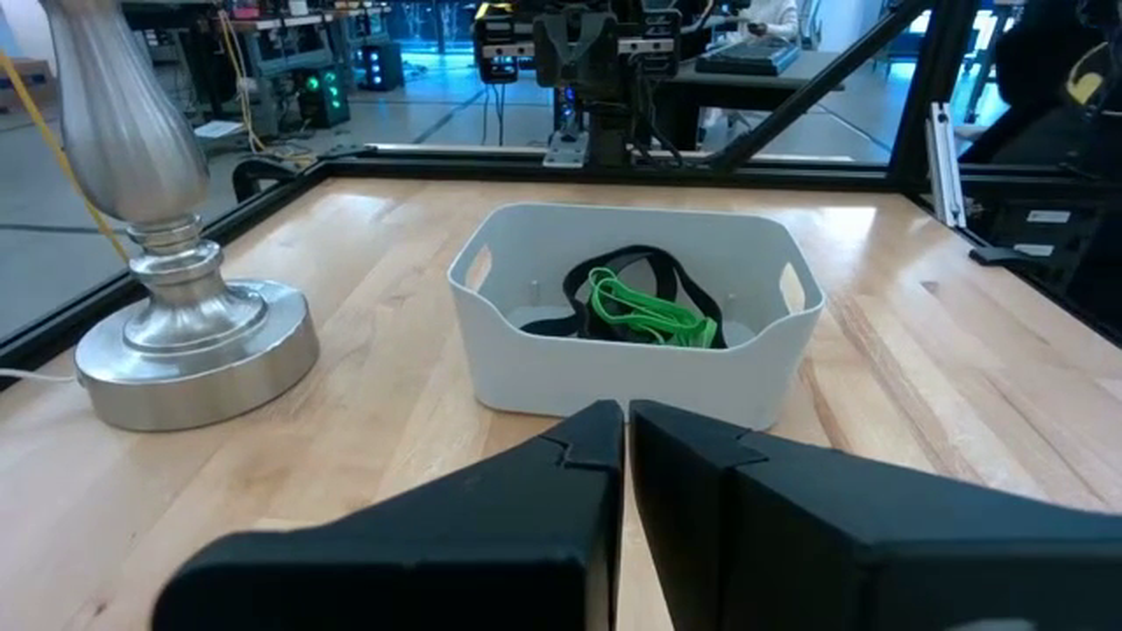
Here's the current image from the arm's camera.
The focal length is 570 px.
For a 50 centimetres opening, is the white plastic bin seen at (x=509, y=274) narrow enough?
Yep
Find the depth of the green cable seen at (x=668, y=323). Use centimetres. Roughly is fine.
Roughly 35 centimetres.
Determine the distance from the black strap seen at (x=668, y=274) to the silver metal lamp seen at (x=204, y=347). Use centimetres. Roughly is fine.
That's roughly 29 centimetres.
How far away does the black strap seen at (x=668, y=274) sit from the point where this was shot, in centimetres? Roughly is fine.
39 centimetres or so.
